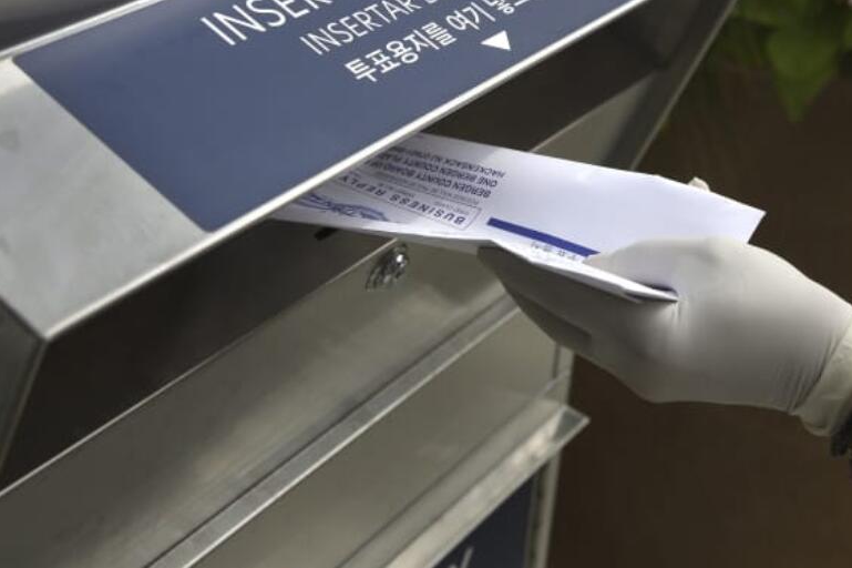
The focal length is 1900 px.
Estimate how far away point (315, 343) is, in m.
0.789
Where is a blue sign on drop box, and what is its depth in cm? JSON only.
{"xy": [358, 29], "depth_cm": 70.8}
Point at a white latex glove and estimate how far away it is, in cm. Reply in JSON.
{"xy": [709, 328], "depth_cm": 77.4}
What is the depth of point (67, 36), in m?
0.659
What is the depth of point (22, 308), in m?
0.585
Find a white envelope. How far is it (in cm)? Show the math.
Pixel: (520, 208)
Edges: (283, 208), (751, 227)
Size in pixels = sqrt((751 - 283)**2 + (227 - 208)**2) = 468 px
Real size ~ 17.6 cm
Distance = focal length * real size / size in pixels = 1900 * 17.6 / 468 = 71.5 cm
